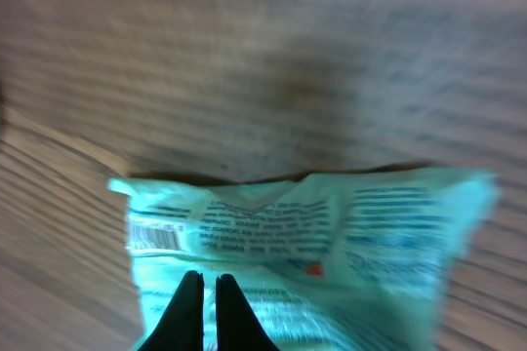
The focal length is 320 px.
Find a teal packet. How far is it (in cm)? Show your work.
Location: (339, 245)
Endpoints: (132, 269), (459, 257)
Span in the image = √((459 − 132)² + (269 − 257)²) = 327 px
Real span ≈ 12.7 cm
Depth = focal length × real span / span in the image = 320 × 12.7 / 327 = 12.4 cm
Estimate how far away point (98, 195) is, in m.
0.143
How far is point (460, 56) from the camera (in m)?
0.100
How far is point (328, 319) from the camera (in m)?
0.120
